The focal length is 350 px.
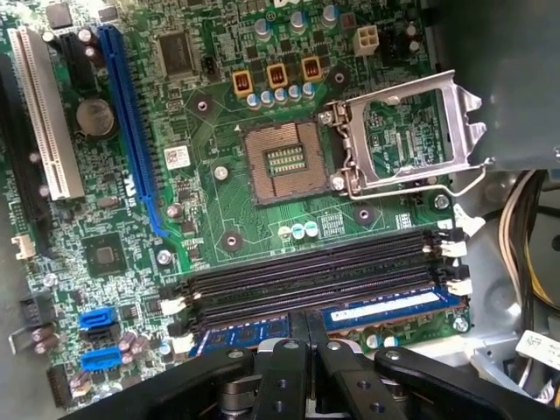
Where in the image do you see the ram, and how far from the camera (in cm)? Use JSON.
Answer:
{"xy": [388, 307], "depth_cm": 17.3}

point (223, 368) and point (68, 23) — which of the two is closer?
point (223, 368)

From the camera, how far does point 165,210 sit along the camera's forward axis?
0.633 ft

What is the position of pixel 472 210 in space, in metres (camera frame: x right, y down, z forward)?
(0.113, -0.002, 0.202)

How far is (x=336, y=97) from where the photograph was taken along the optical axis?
0.187 m

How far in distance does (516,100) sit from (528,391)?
0.537 feet

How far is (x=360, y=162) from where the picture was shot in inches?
7.24

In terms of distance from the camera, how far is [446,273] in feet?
0.594

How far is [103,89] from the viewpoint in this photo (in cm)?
18.4

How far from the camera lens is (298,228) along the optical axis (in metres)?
0.185

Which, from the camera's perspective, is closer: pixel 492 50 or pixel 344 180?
pixel 492 50

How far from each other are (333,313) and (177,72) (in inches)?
5.97

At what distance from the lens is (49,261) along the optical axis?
19.6cm

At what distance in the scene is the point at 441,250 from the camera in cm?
18.2

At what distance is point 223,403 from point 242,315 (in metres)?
0.088

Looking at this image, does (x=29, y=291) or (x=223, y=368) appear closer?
(x=223, y=368)

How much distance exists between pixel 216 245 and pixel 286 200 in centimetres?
4.7

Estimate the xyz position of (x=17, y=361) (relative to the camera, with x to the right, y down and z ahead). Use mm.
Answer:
(-142, 80, 185)
